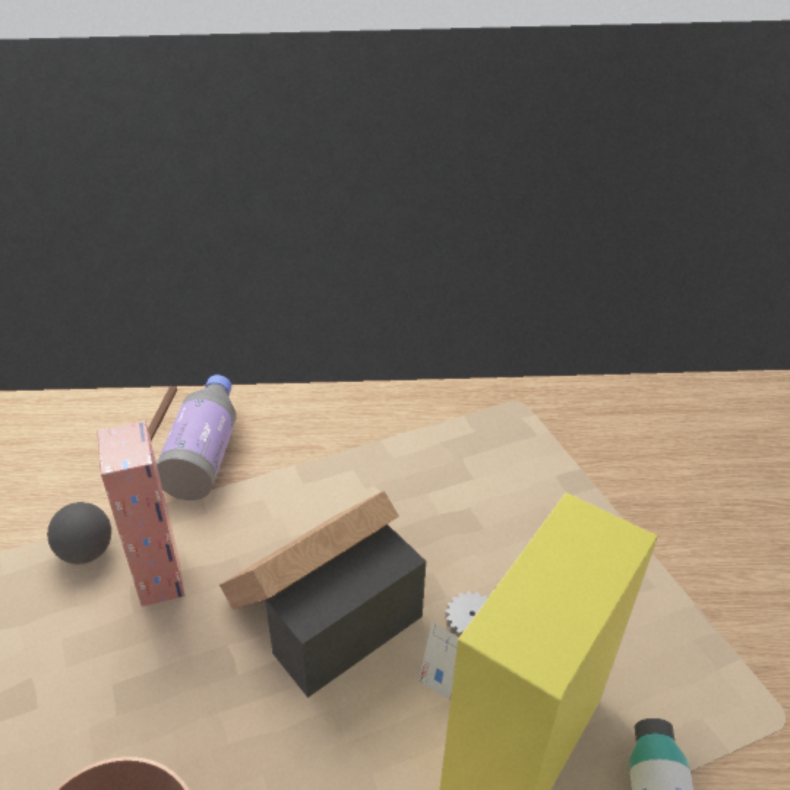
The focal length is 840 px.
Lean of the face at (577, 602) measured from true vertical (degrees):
90
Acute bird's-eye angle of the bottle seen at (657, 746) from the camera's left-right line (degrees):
85
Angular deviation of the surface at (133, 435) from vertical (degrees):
90
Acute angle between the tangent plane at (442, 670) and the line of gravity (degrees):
13
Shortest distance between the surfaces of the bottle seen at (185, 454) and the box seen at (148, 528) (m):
0.070
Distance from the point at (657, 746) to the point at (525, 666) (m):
0.224
